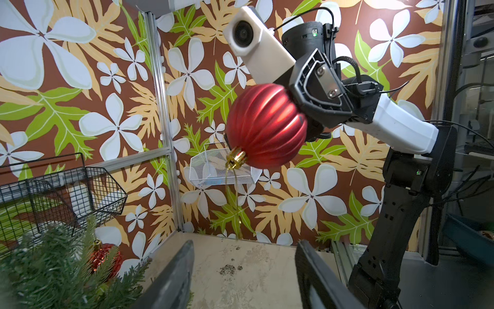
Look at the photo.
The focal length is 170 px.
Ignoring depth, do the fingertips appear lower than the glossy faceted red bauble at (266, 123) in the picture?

yes

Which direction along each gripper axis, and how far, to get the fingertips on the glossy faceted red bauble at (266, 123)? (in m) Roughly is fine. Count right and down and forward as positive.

(0.01, -0.06, 0.03)

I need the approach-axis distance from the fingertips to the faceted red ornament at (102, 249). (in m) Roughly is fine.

0.12

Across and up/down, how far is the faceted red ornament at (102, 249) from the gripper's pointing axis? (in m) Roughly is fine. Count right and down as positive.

(-0.23, 0.16)

